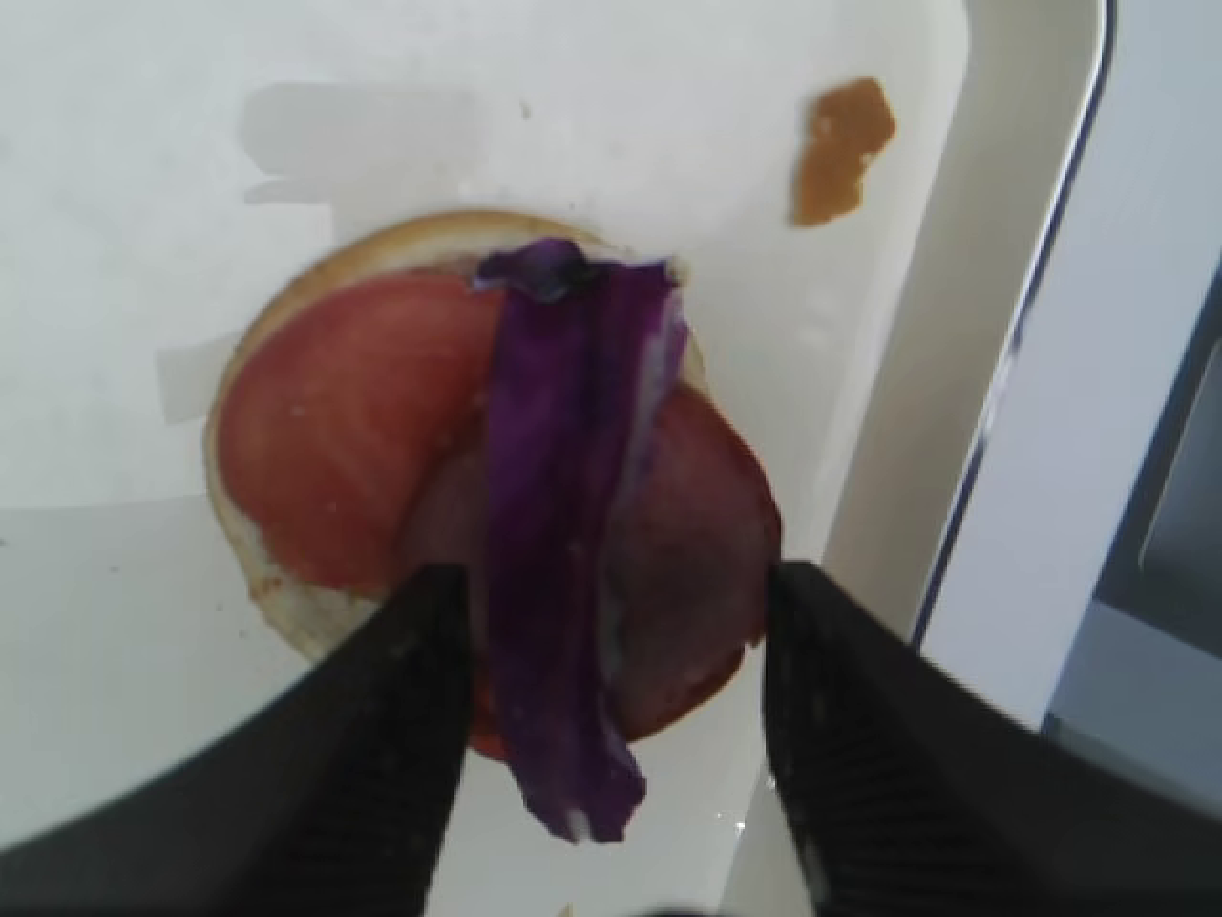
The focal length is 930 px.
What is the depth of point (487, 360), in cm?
14.1
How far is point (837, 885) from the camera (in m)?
0.09
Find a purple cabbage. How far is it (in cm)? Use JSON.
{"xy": [592, 335], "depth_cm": 12.8}
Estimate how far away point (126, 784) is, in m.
0.17
